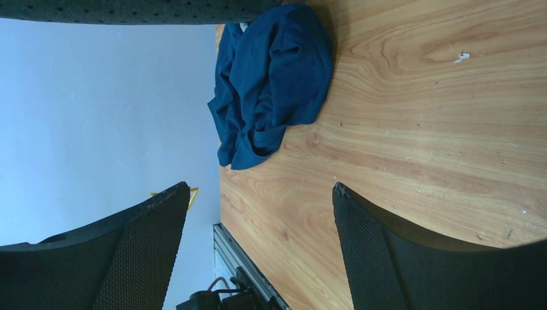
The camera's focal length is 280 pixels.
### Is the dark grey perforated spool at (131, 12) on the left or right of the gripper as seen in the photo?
Left

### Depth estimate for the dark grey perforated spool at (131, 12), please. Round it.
Approximately 11 inches

